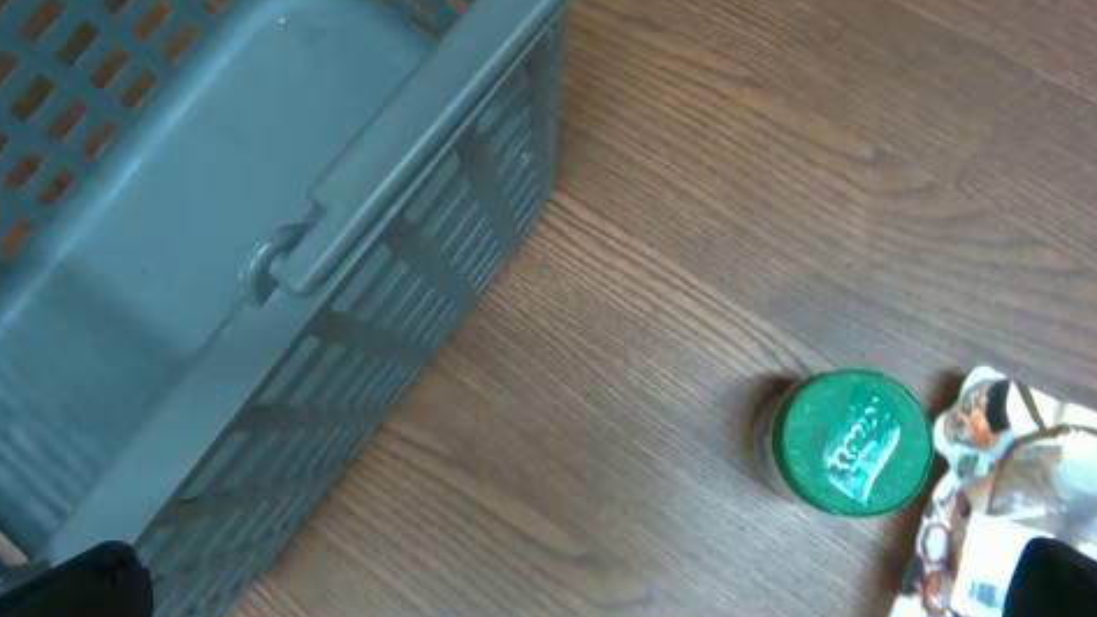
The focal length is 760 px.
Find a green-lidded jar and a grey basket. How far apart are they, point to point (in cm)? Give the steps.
Green-lidded jar: at (840, 427), depth ~ 33.6 cm
Grey basket: at (182, 124), depth ~ 44.5 cm
Offset across the image ~ 38.6 cm
Depth offset = 44.5 - 33.6 = 10.9 cm
Straight-line distance = sqrt(offset across the image**2 + depth offset**2) = sqrt(38.6**2 + 10.9**2) = 40.1 cm
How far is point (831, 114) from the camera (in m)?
0.45
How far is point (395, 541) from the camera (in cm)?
42.8
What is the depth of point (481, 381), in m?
0.44
